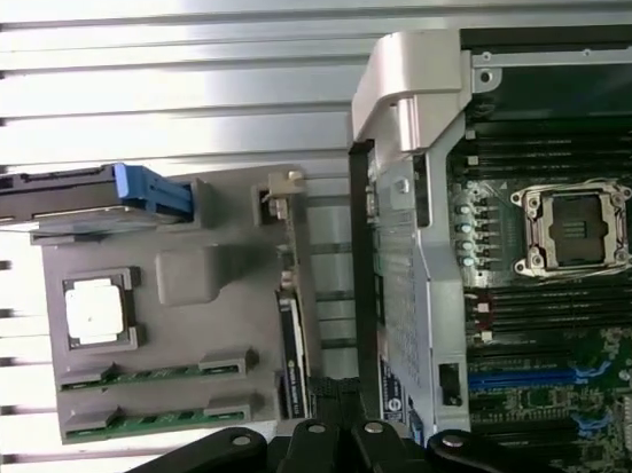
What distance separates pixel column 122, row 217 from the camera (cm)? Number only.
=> 25.3
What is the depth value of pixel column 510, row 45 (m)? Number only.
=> 0.212
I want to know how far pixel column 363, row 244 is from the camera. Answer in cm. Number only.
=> 36.2
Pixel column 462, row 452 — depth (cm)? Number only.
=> 9.7
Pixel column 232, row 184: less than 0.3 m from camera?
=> No
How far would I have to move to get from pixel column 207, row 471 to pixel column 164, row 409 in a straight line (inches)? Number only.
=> 12.1
